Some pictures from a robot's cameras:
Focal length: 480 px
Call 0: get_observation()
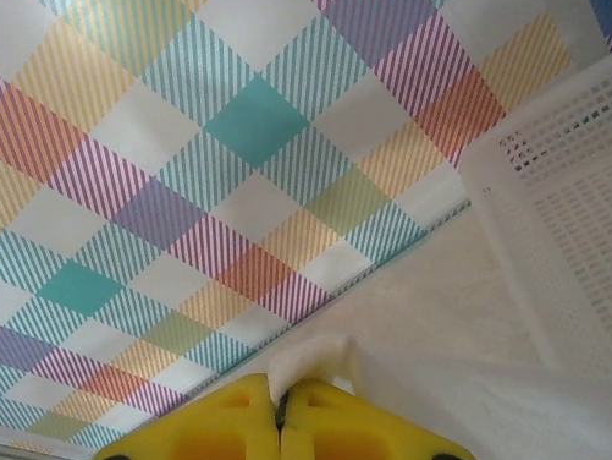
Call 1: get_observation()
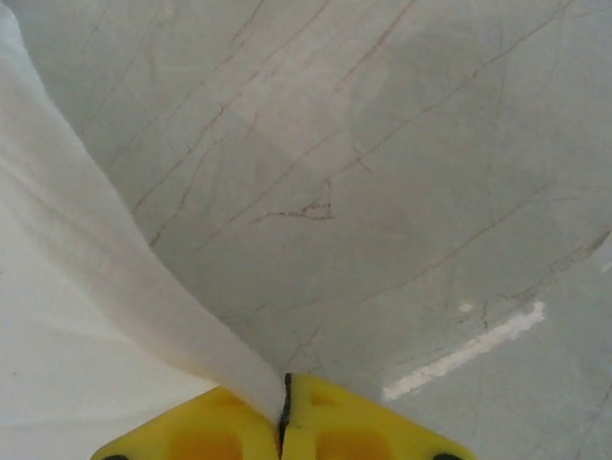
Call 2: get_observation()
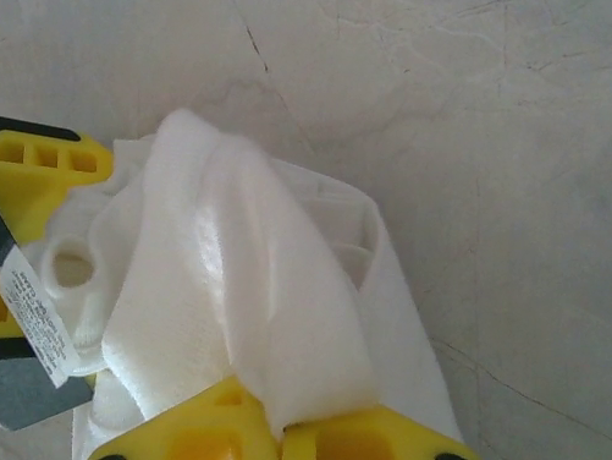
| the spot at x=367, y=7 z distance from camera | 131 millimeters. |
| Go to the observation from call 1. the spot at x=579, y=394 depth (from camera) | 119 millimeters. |
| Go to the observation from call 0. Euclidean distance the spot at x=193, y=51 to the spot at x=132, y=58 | 60 millimeters. |
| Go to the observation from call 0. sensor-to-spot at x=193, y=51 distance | 466 millimeters. |
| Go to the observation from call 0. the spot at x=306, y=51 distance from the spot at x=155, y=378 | 612 millimeters. |
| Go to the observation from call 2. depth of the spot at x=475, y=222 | 121 millimeters. |
